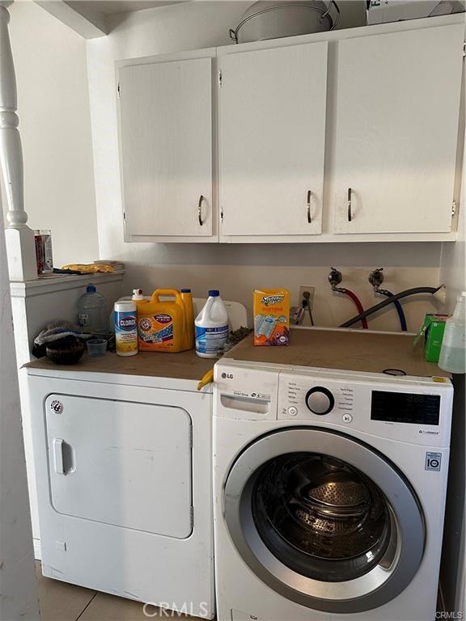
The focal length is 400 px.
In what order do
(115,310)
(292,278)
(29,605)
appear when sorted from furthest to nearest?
(292,278) → (115,310) → (29,605)

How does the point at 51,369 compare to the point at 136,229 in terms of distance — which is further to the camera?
the point at 136,229

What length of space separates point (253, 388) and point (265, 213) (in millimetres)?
791

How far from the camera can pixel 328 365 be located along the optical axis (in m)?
1.27

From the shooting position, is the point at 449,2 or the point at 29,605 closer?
the point at 29,605

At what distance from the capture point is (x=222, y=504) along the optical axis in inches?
51.4

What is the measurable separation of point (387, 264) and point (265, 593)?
1.41 meters

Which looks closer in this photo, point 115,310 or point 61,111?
point 115,310

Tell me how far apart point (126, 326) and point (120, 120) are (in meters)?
0.95

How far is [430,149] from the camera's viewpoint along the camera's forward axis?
1462mm

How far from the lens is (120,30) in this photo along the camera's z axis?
2.05 meters

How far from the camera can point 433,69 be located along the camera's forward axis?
1418mm

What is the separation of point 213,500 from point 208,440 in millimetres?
203

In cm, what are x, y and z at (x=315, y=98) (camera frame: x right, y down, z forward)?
(32, -82, 154)

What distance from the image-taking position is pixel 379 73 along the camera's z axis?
1473 millimetres

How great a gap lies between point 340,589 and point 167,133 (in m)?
1.83

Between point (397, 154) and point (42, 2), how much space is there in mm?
1654

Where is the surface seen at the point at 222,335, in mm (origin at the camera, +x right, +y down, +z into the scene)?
(-44, 100, 1607)

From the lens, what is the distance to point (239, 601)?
1.35m

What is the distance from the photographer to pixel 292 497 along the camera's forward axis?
4.71 feet

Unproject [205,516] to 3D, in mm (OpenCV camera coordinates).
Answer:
(-94, 717, 1387)

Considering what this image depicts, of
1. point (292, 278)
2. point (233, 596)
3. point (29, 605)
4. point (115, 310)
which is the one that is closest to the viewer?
point (29, 605)

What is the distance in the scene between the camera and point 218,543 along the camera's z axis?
4.39 feet
